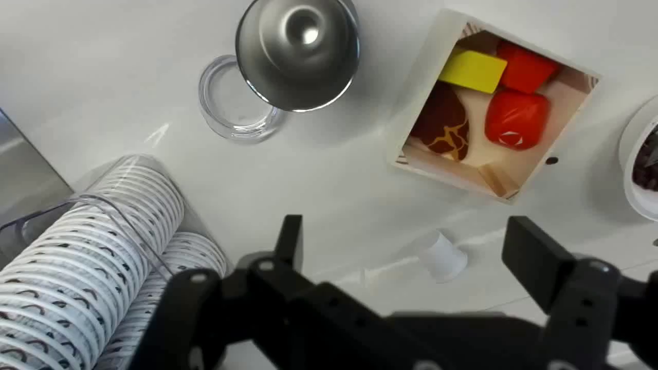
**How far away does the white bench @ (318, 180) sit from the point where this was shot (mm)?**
About 412 mm.

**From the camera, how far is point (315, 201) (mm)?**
Its depth is about 426 mm.

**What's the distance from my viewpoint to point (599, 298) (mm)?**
I'd say 92 mm.

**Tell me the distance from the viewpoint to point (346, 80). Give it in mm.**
Approximately 264 mm.

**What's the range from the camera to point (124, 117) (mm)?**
That's 371 mm.

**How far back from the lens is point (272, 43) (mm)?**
Roughly 313 mm.

